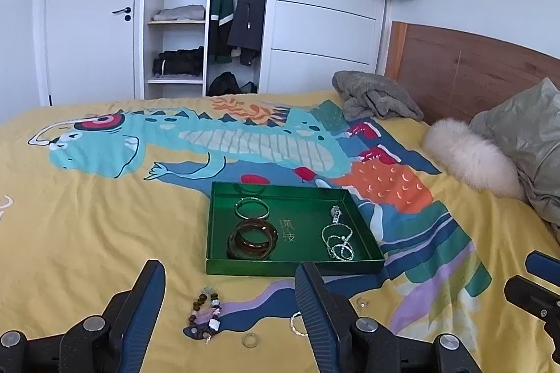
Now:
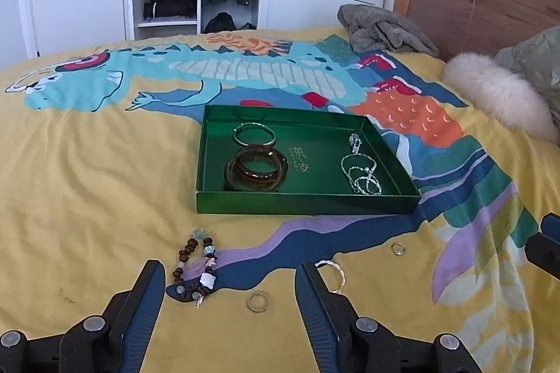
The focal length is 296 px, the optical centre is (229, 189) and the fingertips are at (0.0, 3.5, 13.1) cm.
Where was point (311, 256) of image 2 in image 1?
[291, 308]
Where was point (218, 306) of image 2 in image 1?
[221, 343]
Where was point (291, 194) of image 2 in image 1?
[278, 262]
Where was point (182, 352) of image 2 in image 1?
out of view
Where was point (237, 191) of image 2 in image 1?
[237, 259]
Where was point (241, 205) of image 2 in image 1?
[240, 269]
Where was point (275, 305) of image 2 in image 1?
[263, 343]
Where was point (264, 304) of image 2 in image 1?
[255, 342]
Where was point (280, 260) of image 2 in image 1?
[268, 310]
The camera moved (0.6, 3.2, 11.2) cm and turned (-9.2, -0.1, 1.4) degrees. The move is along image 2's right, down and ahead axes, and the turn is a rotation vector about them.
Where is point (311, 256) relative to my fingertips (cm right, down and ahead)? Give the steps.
Match in image 1: (291, 308)
Lens distortion: too large to triangulate
Depth ≈ 30.4 cm
Right of the camera ≈ 8.7 cm
Down from the camera ≈ 7.2 cm
Offset = (right, down, depth) - fingertips = (8.7, 7.2, 30.4) - (0.0, 3.5, 13.1) = (8.7, 3.7, 17.3) cm
Is that point where the fingertips would close? no
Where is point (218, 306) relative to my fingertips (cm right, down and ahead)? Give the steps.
Match in image 1: (221, 343)
Lens distortion: too large to triangulate
Depth ≈ 26.5 cm
Right of the camera ≈ -1.1 cm
Down from the camera ≈ 11.1 cm
Offset = (right, down, depth) - fingertips = (-1.1, 11.1, 26.5) - (0.0, 3.5, 13.1) = (-1.1, 7.6, 13.4) cm
Is that point where the fingertips would close? no
